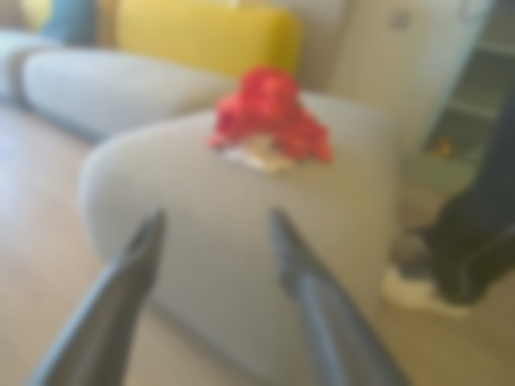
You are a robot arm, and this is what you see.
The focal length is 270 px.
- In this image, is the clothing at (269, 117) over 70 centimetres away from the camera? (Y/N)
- N
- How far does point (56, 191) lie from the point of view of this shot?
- 83.1 centimetres
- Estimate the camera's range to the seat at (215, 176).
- 41.9 centimetres
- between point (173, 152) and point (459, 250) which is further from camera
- Point (459, 250)
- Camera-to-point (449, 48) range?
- 127.0 centimetres
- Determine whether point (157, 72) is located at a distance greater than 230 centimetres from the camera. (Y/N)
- N
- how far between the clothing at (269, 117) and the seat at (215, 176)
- 12.9 centimetres
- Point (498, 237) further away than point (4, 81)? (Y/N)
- N
